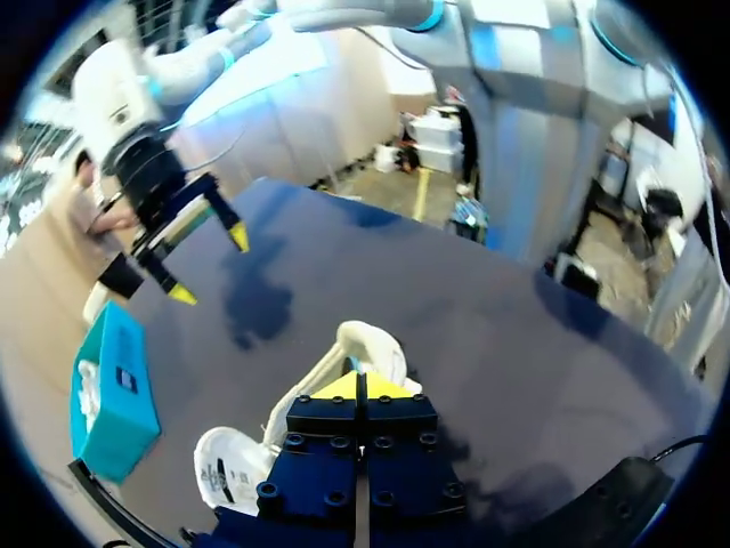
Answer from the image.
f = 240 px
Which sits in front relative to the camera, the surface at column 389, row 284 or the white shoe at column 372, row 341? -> white shoe at column 372, row 341
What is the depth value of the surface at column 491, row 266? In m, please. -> 0.338
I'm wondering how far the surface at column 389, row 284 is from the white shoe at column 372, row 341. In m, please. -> 0.194
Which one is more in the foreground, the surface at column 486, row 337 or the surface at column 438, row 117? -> surface at column 486, row 337
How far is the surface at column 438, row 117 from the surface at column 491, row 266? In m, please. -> 2.233
